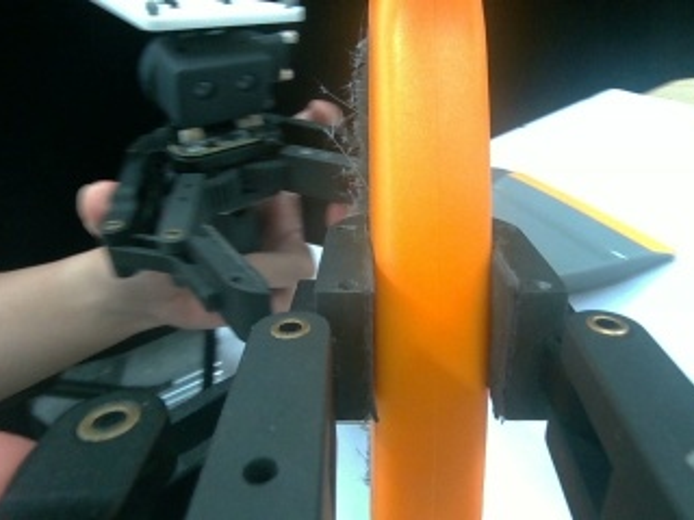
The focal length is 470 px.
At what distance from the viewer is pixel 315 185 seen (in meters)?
0.212

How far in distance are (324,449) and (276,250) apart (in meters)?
0.204

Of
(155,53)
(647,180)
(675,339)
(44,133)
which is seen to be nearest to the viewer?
(155,53)

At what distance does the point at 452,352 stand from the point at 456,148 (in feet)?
0.116

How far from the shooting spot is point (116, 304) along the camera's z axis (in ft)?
0.955

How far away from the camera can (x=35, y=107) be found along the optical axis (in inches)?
39.83

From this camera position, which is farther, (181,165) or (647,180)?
(647,180)

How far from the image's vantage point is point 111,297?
11.38 inches

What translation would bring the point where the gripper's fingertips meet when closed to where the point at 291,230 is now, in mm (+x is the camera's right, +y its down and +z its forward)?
(-47, -24, 145)

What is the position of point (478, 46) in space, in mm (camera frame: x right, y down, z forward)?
(22, -36, 78)

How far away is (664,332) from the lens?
0.252m

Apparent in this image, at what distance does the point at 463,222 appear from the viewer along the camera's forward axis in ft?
0.248

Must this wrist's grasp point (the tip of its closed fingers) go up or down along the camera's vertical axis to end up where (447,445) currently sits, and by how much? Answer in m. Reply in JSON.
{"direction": "down", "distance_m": 0.024}

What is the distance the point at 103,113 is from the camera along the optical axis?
3.464 feet

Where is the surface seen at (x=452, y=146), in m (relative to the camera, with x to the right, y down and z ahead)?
(0.017, -0.019, 0.076)

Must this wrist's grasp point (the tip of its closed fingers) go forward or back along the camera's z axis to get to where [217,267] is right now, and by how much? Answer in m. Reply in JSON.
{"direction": "forward", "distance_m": 0.041}

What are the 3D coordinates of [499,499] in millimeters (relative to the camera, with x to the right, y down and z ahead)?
(71, 112, 213)

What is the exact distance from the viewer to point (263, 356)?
6.6 centimetres

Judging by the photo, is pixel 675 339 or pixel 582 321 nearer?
pixel 582 321

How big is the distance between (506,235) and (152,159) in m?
0.167

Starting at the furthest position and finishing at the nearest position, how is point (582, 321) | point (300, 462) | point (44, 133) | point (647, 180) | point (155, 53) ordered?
point (44, 133)
point (647, 180)
point (155, 53)
point (582, 321)
point (300, 462)

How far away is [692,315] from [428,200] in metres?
0.262

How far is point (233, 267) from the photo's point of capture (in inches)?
5.98

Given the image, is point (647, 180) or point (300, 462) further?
point (647, 180)

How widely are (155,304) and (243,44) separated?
0.515ft

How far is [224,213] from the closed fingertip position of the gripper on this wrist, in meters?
0.128

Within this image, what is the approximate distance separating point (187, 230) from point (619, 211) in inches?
12.66
